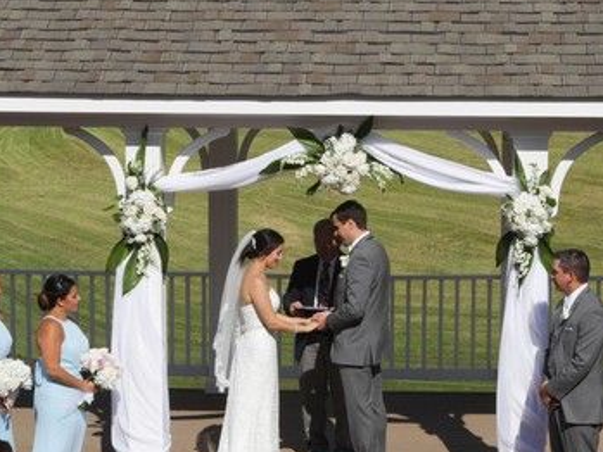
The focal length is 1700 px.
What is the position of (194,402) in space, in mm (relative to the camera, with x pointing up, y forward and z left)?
(-1590, 15325, 960)

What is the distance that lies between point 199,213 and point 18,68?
3492 centimetres

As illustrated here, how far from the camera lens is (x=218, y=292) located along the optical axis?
15.5 m

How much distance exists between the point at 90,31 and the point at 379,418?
3.53 meters

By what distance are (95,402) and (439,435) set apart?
10.6ft

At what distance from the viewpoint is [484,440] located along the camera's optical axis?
13336mm

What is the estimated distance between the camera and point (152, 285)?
11.8m

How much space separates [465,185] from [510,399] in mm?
1509

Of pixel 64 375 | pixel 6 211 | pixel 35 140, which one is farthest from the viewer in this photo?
pixel 35 140

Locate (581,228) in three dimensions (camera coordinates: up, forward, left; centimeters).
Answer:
(-7, 4606, -763)

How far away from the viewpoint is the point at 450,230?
44893mm

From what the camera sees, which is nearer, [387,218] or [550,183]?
[550,183]

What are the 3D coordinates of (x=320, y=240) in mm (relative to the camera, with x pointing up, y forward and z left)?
(-111, 12899, -145)

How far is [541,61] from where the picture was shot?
11849 millimetres

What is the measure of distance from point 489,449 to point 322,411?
142cm

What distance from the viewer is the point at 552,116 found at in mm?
11461

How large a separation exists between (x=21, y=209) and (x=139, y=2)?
31.8 m

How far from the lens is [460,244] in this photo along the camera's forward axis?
143 feet

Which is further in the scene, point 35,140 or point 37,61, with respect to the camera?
point 35,140

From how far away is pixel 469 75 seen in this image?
11.7m

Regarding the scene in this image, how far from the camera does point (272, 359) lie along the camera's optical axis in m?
11.5

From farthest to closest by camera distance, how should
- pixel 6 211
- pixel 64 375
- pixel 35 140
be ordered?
pixel 35 140, pixel 6 211, pixel 64 375

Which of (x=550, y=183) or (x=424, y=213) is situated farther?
(x=424, y=213)
